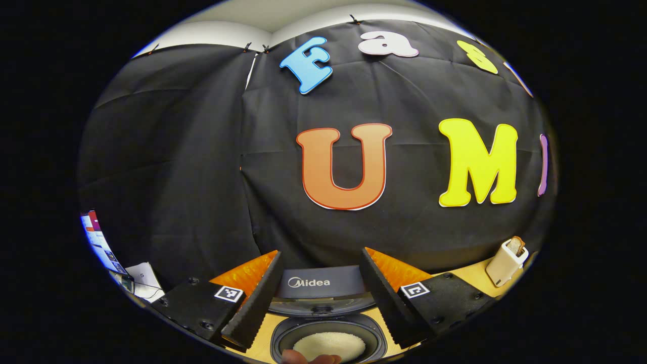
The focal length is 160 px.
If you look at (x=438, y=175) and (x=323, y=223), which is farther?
(x=323, y=223)

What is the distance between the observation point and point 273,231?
25.21 inches

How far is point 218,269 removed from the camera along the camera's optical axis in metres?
0.501

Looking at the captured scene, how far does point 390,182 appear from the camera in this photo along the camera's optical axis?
444 mm

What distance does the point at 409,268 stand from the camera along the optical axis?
92 millimetres

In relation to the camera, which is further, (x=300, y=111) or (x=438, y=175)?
(x=300, y=111)

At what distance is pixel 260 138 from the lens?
0.577 m

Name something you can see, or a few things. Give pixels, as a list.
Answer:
- rice cooker (328, 333)
- cream toaster (507, 262)

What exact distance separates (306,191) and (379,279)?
467mm

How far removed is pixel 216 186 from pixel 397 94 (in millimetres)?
745

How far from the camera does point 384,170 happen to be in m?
0.447

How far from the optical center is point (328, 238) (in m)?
0.527

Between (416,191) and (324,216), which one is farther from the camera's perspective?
(324,216)

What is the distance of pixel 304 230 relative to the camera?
55.8 cm

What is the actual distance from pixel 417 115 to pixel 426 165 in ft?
0.557

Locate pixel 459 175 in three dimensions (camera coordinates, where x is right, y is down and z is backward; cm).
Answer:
(39.2, -2.6, -33.6)

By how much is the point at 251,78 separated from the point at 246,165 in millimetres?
510

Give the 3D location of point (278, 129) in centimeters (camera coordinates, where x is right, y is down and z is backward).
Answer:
(-17.0, -23.5, -56.5)
